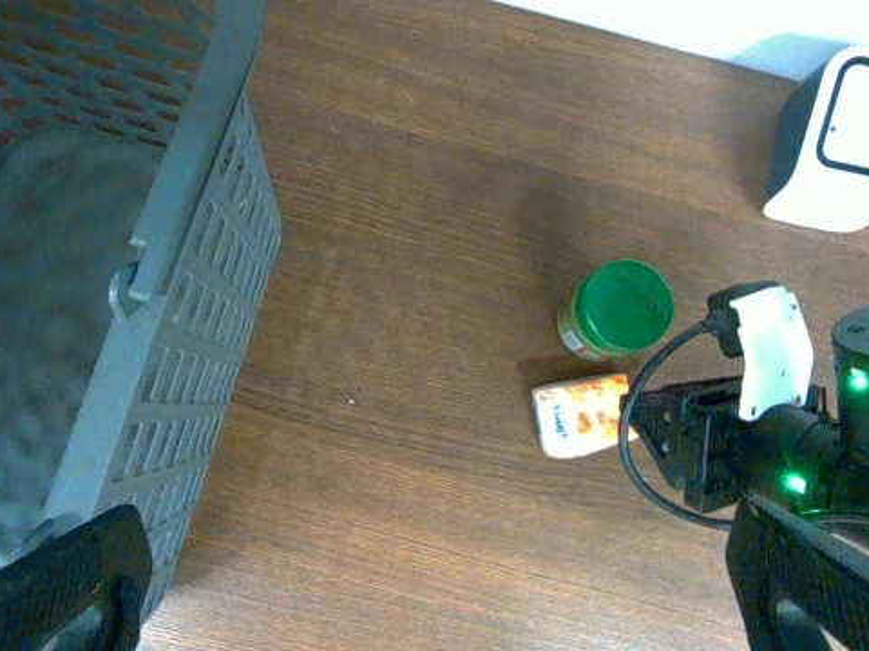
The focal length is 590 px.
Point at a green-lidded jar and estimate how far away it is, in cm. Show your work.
Position in the image: (616, 315)
Edges: (587, 278), (645, 348)
Size in the image = sqrt((645 - 587)**2 + (348 - 278)**2) = 91 px
Actual size ~ 6.4 cm
Distance = focal length * actual size / size in the image = 590 * 6.4 / 91 = 41.5 cm
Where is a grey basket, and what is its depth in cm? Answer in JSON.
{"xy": [73, 223], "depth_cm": 48.4}
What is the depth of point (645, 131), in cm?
53.8
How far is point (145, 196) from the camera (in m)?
0.49
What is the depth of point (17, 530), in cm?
44.2
